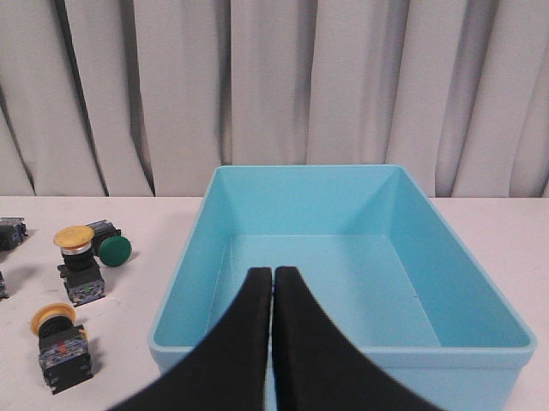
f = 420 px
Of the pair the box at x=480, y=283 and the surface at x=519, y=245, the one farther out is the surface at x=519, y=245.
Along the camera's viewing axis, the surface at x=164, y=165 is 0.663 m out.
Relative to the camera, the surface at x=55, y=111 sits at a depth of 0.619 m.
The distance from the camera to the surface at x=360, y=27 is 0.546 m.
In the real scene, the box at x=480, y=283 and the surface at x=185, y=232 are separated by 0.388 m, point to point.
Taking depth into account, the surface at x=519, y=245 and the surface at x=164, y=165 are 0.517 m apart.
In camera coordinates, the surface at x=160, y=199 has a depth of 0.682 m.
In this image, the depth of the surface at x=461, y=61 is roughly 0.582 m.
